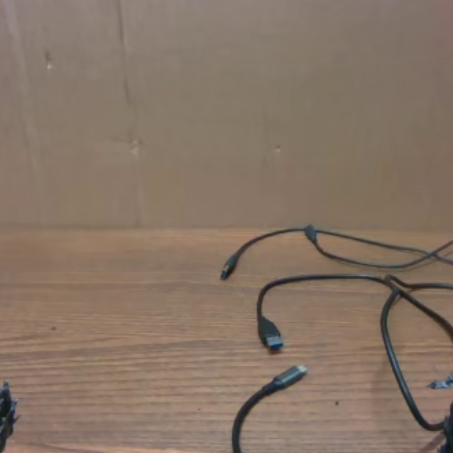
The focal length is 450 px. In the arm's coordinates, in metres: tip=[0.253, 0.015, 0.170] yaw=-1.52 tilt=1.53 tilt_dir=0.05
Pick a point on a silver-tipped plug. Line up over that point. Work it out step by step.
Silver-tipped plug: pixel (287, 373)
Where the gripper would land: below the picture
Gap right in the picture ≈ 0.041 m
Gap up in the picture ≈ 0.207 m
Picture right, in the arm's axes = (cos(yaw), sin(yaw)) = (cos(-1.52), sin(-1.52)) = (0.051, -0.999)
Picture up, in the arm's axes = (-sin(yaw), cos(yaw)) = (0.999, 0.051)
Move = gap right * picture right + gap up * picture up = 0.041 * (0.051, -0.999) + 0.207 * (0.999, 0.051) = (0.209, -0.030) m
New position = tip + move = (0.253, 0.015) + (0.209, -0.030) = (0.462, -0.015) m
Length of the move = sqrt(0.209^2 + (-0.030)^2) = 0.211 m
Already lined up (within 0.02 m)? 0.211 >= 0.02, so no
